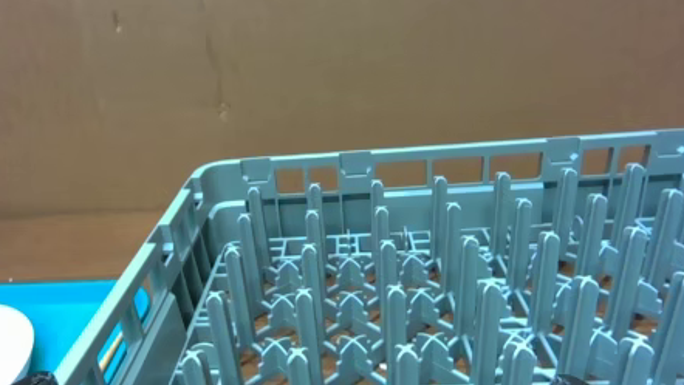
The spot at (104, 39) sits 55.2 cm from the camera.
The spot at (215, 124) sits 59.3 cm from the camera.
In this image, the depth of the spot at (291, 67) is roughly 56.7 cm.
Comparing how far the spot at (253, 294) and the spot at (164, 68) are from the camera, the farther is the spot at (164, 68).
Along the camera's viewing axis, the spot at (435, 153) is 46.4 cm out.
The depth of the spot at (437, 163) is 52.6 cm.
